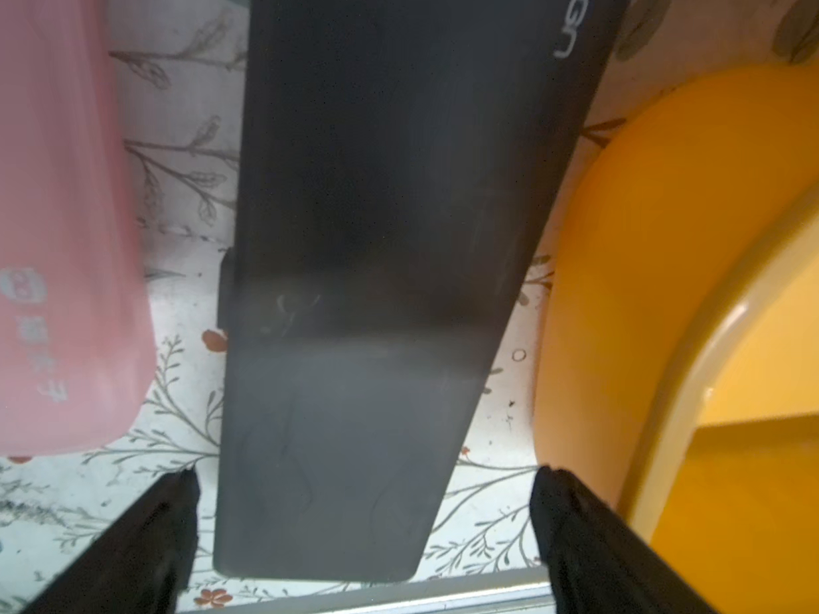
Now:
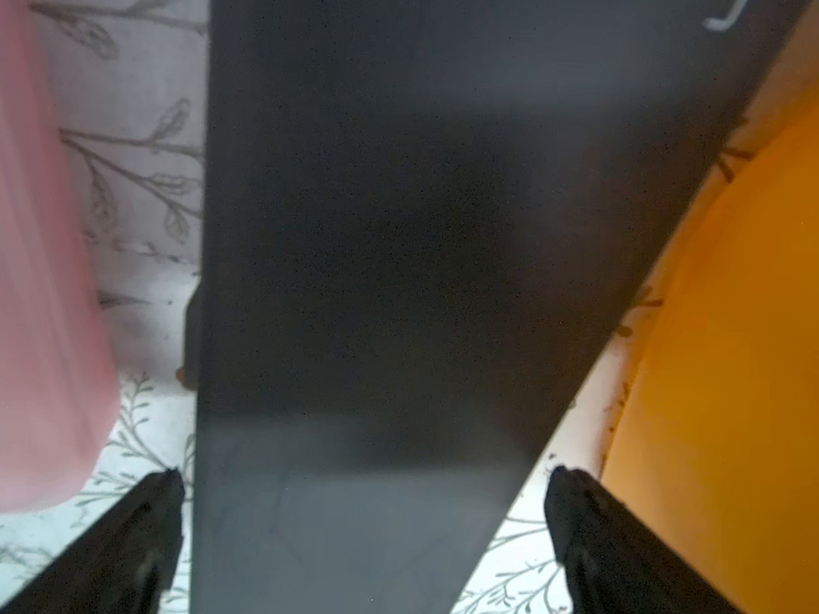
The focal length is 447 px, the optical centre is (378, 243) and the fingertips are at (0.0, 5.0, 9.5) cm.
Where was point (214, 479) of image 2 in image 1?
[238, 404]
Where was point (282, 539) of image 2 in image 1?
[292, 459]
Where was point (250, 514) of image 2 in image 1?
[266, 436]
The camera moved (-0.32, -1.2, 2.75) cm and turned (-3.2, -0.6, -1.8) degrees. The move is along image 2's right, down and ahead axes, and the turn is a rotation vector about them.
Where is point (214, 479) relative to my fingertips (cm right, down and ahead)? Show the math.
In image 1: (238, 404)
Lens distortion: small
Without the rotation = (238, 404) rotated by (3.2, 0.6, 1.8) degrees = (241, 372)
Disparity in y = 372 - 479 = -107 px
Pixels from centre = 372 - 243 = 129 px
Depth = (focal length × move down - pixels from centre × move ahead) / disparity = (447 × (-1.2) - 129 × 2.75) / (-107) = (-536.4 - 354.75) / (-107) = -891.15 / (-107) = 8.3 cm
Right of the camera ≈ -3.0 cm
Down from the camera ≈ 4.1 cm
Offset = (right, down, depth) - fingertips = (-3.0, 4.1, 8.3) - (0.0, 5.0, 9.5) = (-3.0, -0.9, -1.2) cm
Between the fingers? maybe
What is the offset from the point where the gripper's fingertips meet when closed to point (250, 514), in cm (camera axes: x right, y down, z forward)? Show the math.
In image 1: (266, 436)
Lens distortion: small
Without the rotation = (266, 436) rotated by (3.2, 0.6, 1.8) degrees = (268, 403)
Disparity in y = 403 - 514 = -111 px
Pixels from centre = 403 - 243 = 160 px
Depth = (focal length × move down - pixels from centre × move ahead) / disparity = (447 × (-1.2) - 160 × 2.75) / (-111) = (-536.4 - 440) / (-111) = -976.4 / (-111) = 8.8 cm
Right of the camera ≈ -2.5 cm
Down from the camera ≈ 5.0 cm
Offset = (right, down, depth) - fingertips = (-2.5, 5.0, 8.8) - (0.0, 5.0, 9.5) = (-2.5, 0.0, -0.7) cm
Between the fingers? maybe
